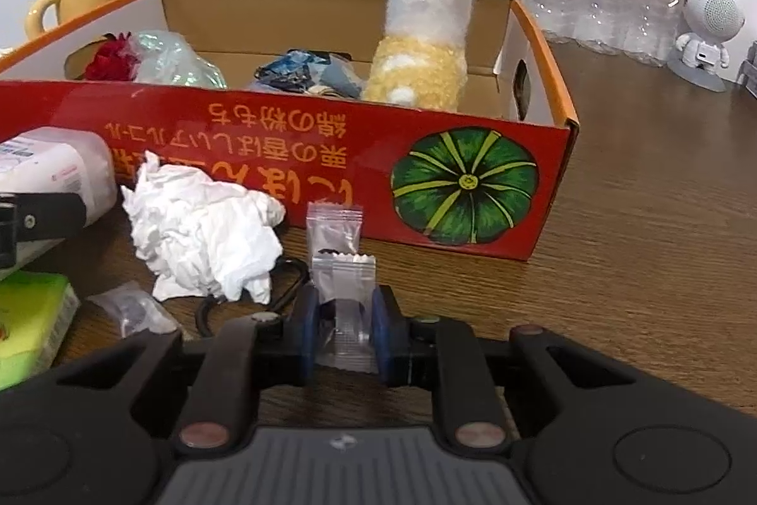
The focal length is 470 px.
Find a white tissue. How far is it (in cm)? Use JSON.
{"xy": [204, 233], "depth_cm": 18.2}
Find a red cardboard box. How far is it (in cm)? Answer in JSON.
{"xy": [468, 182], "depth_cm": 18.6}
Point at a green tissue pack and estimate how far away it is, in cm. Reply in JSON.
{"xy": [12, 325], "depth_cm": 14.2}
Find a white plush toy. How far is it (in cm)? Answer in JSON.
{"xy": [418, 65], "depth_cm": 24.7}
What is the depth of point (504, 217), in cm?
19.2
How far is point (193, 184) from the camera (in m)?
0.201
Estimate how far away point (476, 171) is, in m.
0.182
